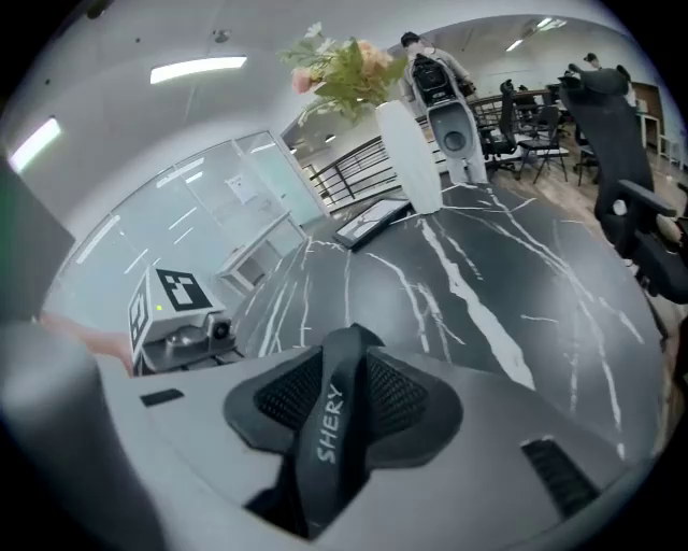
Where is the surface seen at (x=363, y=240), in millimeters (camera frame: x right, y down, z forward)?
(43, -61, 340)

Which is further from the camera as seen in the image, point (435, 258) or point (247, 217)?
point (247, 217)

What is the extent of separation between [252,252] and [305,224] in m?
2.074

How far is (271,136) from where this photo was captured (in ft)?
8.815

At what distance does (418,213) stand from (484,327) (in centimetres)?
26.3

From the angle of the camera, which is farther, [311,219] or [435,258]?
[311,219]

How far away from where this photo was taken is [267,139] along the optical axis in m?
2.646

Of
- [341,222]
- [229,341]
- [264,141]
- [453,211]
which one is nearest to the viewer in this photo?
[229,341]

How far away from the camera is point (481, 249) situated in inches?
6.73

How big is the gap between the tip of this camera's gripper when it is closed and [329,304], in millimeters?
150

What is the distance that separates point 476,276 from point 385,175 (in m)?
3.577

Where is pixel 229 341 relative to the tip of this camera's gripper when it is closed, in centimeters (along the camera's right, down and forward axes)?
(-11.4, 2.4, 3.6)

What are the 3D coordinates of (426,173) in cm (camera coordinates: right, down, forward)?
(14.5, -16.7, 24.1)

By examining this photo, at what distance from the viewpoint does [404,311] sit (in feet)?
0.574

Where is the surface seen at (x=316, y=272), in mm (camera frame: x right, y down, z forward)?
(-60, 8, 357)

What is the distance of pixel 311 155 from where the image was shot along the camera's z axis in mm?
3566

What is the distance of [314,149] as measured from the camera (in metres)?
3.463

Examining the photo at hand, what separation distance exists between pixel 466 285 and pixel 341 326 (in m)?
0.160

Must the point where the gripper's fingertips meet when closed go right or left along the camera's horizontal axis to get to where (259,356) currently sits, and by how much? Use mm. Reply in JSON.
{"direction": "left", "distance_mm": 141}

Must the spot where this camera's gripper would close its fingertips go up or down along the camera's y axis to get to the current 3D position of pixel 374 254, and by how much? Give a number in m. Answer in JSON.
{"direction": "up", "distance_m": 0.080}

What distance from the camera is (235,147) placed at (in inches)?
84.65

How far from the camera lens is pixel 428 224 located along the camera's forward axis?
0.269 m

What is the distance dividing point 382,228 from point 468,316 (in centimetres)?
25.5

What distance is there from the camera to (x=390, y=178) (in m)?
2.939

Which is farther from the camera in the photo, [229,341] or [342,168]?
[342,168]

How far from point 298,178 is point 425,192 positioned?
3.693 metres

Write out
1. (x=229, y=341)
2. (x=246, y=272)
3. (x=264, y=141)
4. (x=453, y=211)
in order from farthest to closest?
1. (x=264, y=141)
2. (x=246, y=272)
3. (x=453, y=211)
4. (x=229, y=341)
